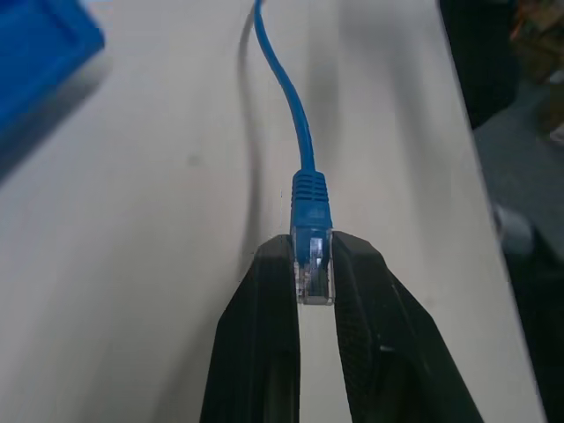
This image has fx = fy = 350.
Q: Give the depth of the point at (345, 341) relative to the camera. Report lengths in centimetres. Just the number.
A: 7.4
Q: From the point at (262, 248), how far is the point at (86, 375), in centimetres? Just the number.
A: 6.6
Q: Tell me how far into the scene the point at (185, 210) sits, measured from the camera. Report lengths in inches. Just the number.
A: 5.4
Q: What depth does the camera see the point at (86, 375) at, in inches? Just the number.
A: 4.0
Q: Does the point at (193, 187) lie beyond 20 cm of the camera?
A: nope
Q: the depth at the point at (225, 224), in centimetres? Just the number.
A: 13.8
